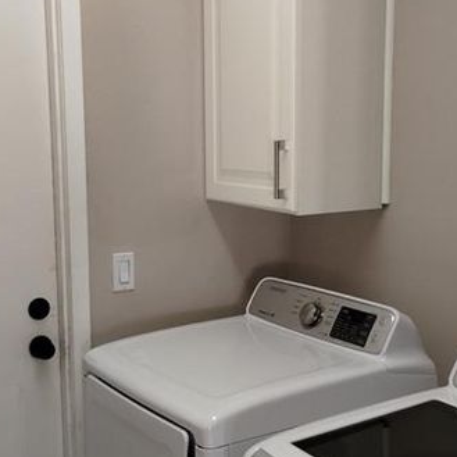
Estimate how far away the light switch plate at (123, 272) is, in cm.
245.3
